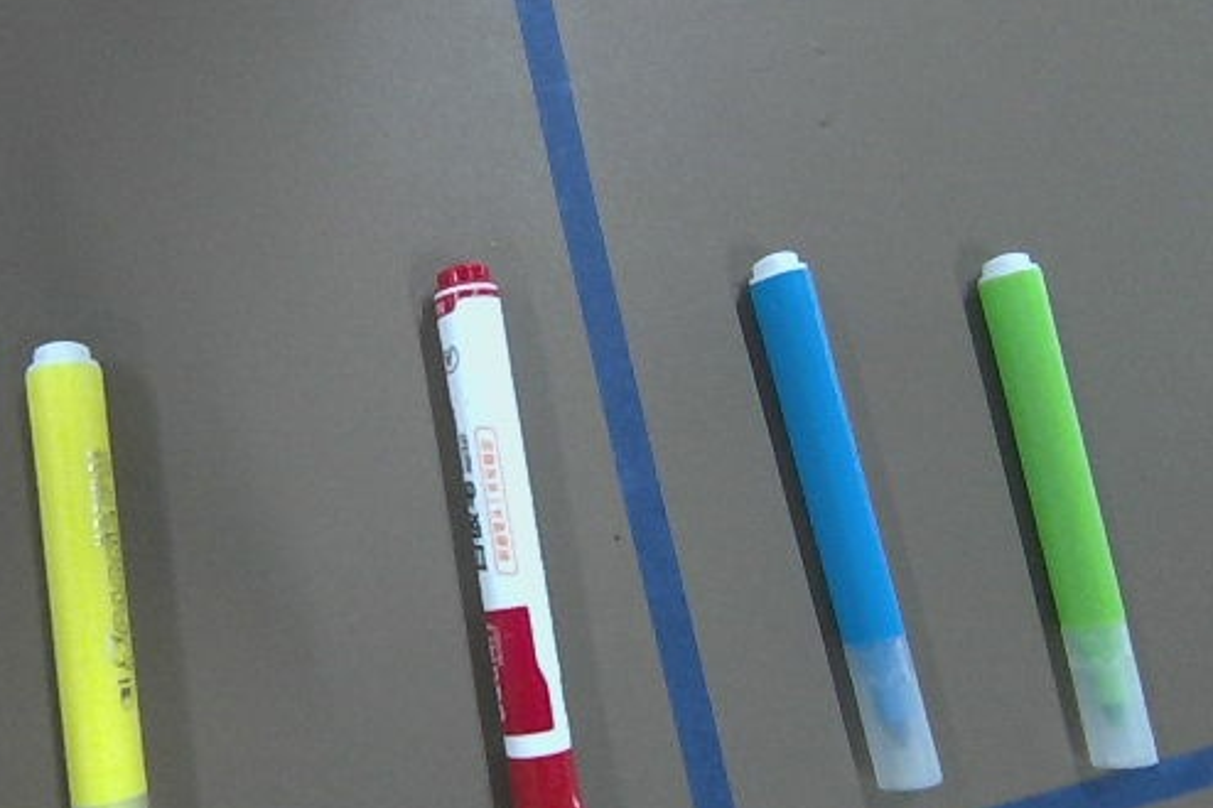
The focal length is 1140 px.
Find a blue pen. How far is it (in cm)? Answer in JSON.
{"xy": [784, 298], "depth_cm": 28.3}
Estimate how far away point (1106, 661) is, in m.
0.287
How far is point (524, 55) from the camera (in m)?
0.292
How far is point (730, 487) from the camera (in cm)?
28.6
